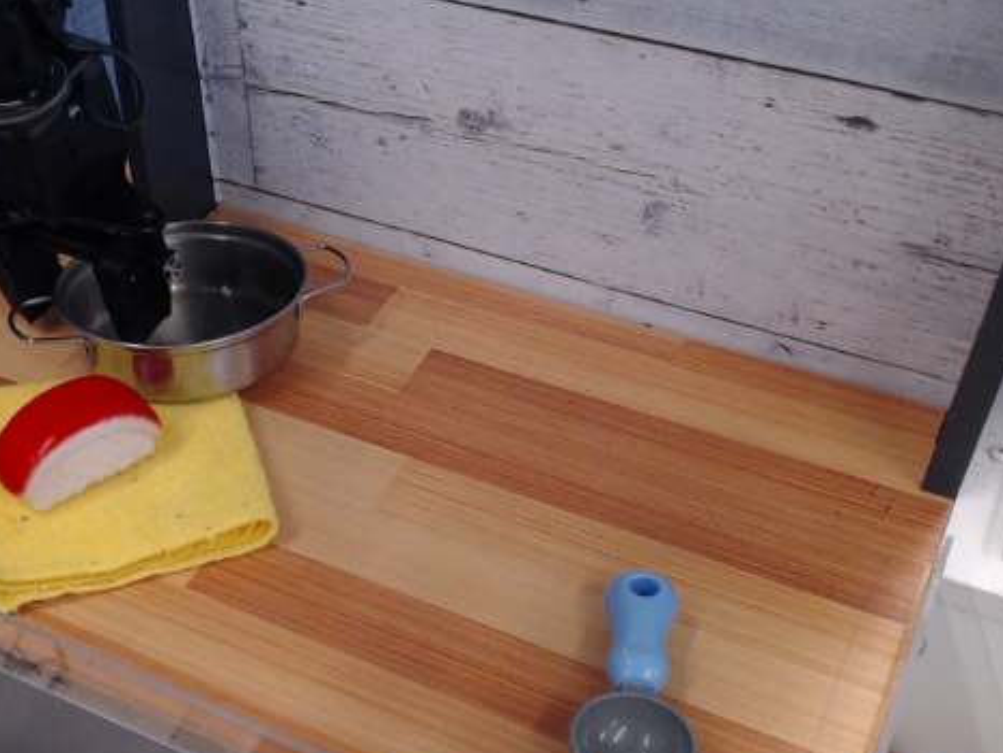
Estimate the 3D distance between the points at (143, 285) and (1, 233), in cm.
6.4
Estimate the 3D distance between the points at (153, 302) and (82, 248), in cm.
3.7
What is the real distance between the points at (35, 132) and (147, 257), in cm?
6.1
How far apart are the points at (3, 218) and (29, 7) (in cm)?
9.8
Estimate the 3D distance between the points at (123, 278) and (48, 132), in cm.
5.8
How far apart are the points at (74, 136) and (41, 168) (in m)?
0.02
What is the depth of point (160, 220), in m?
0.47
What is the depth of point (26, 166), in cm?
46.7
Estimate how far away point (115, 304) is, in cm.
50.0
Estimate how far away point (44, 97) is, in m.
0.45
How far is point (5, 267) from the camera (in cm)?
52.4
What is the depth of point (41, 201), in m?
0.48
